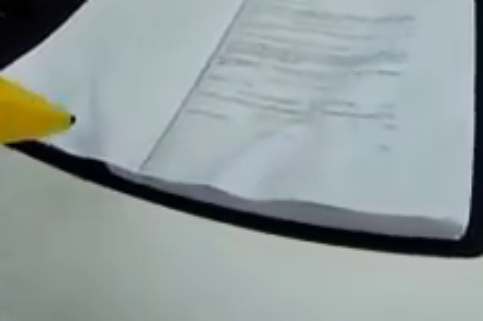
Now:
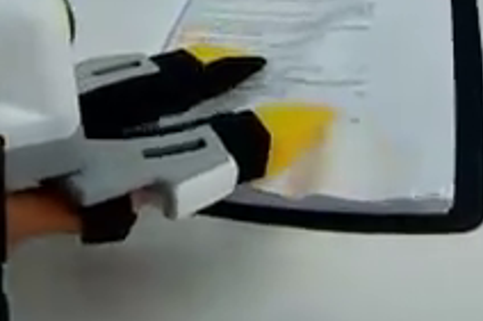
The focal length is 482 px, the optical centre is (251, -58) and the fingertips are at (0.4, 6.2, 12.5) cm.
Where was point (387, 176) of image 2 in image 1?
[409, 198]
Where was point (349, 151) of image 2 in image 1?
[377, 175]
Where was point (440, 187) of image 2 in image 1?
[456, 214]
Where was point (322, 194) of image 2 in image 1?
[350, 213]
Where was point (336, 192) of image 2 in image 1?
[363, 209]
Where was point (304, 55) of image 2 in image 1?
[338, 89]
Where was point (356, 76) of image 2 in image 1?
[386, 111]
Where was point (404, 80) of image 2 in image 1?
[429, 119]
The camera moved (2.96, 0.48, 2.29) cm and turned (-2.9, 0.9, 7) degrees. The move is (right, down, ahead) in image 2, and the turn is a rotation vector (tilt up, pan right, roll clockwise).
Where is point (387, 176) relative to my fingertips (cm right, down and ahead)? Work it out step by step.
Same point in image 1: (409, 198)
Lens distortion: too large to triangulate
Depth: about 18.3 cm
Right of the camera: about 5.8 cm
Down from the camera: about 10.0 cm
From the fingertips = (right, down, depth) - fingertips = (5.8, 10.0, 18.3) - (0.4, 6.2, 12.5) = (5.4, 3.8, 5.8) cm
Between the fingers? no
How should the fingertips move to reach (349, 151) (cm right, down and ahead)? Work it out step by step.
Same point in image 1: (377, 175)
Lens distortion: too large to triangulate
Depth: about 20.1 cm
Right of the camera: about 4.4 cm
Down from the camera: about 9.5 cm
From the fingertips = (right, down, depth) - fingertips = (4.4, 9.5, 20.1) - (0.4, 6.2, 12.5) = (4.0, 3.3, 7.6) cm
Between the fingers? no
